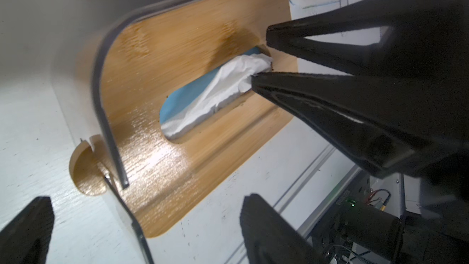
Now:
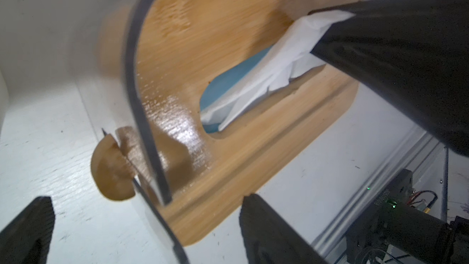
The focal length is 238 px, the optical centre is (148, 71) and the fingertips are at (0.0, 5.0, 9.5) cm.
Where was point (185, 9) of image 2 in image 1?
[145, 40]
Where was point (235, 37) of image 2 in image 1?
[187, 60]
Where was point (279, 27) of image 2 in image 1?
[226, 51]
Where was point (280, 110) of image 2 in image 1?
[231, 119]
